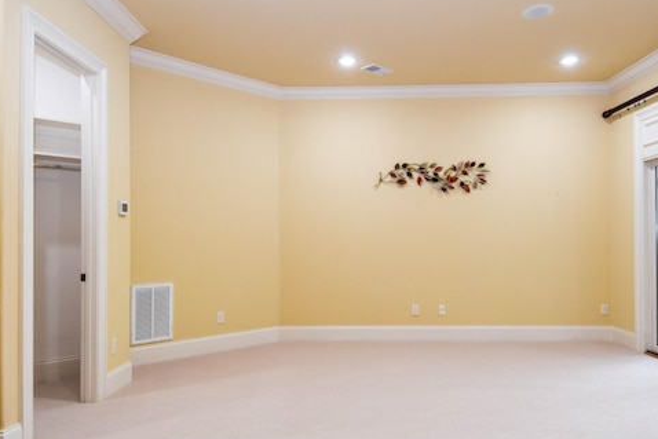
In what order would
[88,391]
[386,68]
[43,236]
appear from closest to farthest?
[88,391]
[43,236]
[386,68]

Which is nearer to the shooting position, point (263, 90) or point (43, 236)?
point (43, 236)

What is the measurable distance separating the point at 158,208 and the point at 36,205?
40.6 inches

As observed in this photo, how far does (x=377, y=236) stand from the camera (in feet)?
18.9

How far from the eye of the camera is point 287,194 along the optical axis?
19.1 feet

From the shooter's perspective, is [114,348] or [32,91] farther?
[114,348]

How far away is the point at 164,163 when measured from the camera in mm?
4919

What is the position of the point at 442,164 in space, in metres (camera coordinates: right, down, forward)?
(1.35, -0.65, 5.78)

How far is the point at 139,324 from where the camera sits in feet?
15.2

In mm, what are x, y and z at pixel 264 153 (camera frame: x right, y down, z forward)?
(-747, -769, 5739)

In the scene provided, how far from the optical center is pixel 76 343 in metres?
4.41

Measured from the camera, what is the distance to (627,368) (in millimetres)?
4370

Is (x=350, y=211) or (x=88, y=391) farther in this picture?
(x=350, y=211)

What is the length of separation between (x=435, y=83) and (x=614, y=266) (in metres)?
2.94

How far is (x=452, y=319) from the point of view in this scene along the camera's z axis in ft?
18.6

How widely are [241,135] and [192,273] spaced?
1.64 metres

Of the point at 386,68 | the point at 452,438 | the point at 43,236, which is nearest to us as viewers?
the point at 452,438

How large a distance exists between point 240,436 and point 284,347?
249 cm

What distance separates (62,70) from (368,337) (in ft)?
13.5

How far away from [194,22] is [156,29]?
0.38 m

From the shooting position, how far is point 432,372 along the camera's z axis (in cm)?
429

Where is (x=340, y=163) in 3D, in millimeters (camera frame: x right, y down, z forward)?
(143, -671, 5841)

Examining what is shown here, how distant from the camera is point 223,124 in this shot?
5.37 meters
